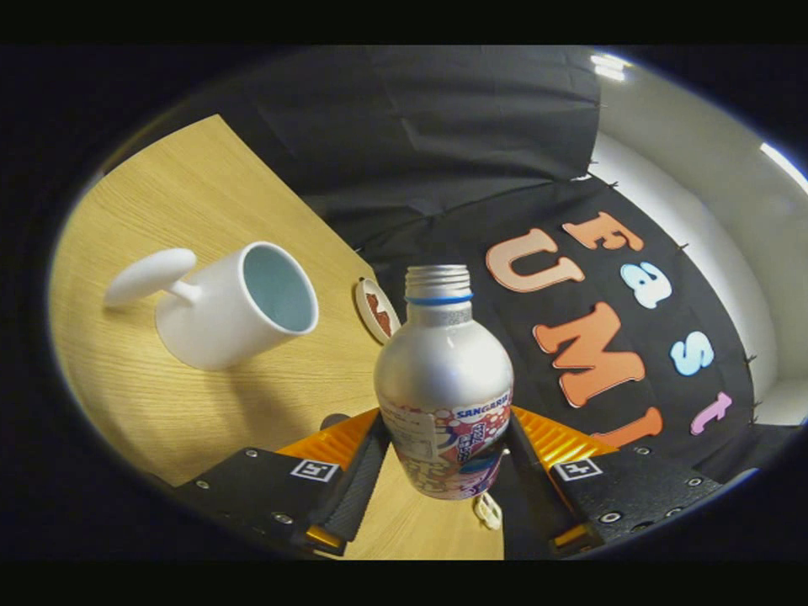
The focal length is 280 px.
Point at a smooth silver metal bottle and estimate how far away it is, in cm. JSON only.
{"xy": [443, 396], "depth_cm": 10.1}
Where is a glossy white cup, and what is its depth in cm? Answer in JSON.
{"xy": [235, 308], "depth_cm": 11.8}
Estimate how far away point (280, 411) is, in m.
0.216
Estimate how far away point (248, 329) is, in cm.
12.9
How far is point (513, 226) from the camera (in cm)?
93.4
